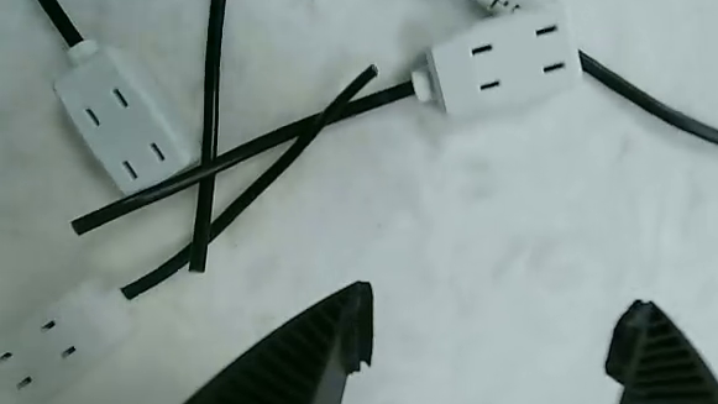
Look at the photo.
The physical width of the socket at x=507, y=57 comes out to 2.9 centimeters.
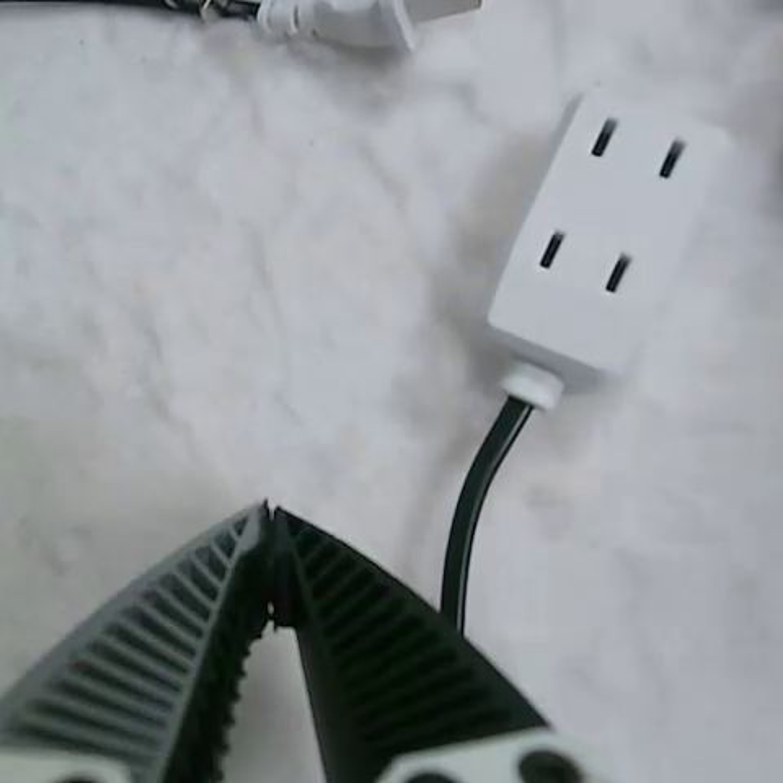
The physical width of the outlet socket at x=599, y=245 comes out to 2.4 centimeters.
